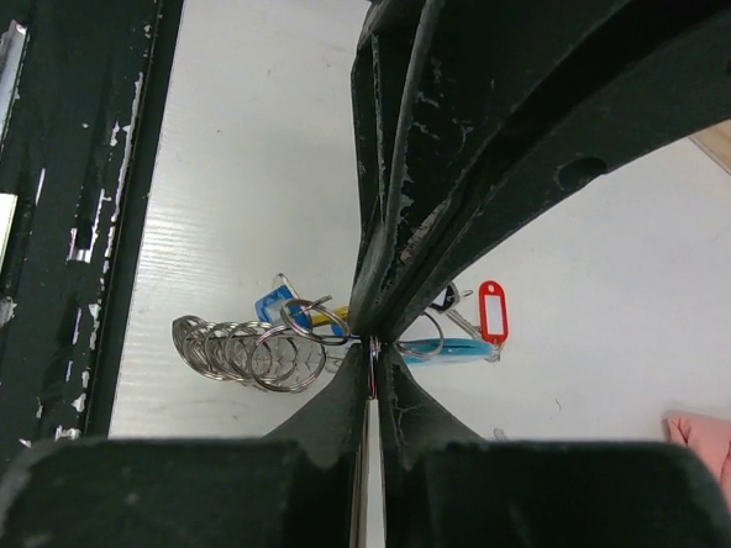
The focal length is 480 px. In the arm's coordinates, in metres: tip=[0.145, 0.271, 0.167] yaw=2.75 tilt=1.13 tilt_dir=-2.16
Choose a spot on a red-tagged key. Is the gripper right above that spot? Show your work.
Red-tagged key: pixel (489, 295)
Where the gripper would land: (273, 373)
Gap right in the image: about 0.157 m
Gap up in the image: about 0.060 m
Image right, in the arm's axes = (cos(yaw), sin(yaw)) = (cos(2.75), sin(2.75)) = (-0.924, 0.382)
Image up, in the arm's axes = (-sin(yaw), cos(yaw)) = (-0.382, -0.924)
Move = gap right * image right + gap up * image up = 0.157 * (-0.924, 0.382) + 0.060 * (-0.382, -0.924) = (-0.168, 0.005) m
Target = tip + move = (0.145, 0.271) + (-0.168, 0.005) = (-0.023, 0.276) m
Length of the move = sqrt((-0.168)^2 + 0.005^2) = 0.168 m
Lined up (within 0.02 m)? 0.168 >= 0.02, so no
